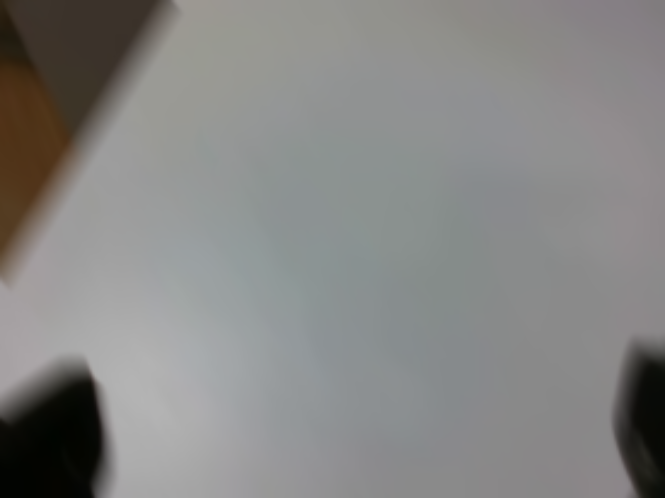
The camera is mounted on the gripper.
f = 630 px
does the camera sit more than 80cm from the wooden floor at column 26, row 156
yep
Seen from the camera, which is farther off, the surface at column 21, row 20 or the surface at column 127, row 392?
surface at column 21, row 20
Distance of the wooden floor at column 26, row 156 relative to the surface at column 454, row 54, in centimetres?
124.3
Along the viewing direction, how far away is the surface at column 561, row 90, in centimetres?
49.9
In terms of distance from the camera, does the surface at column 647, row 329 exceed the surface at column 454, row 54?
nope
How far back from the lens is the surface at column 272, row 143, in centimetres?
45.5
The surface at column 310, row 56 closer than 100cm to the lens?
yep
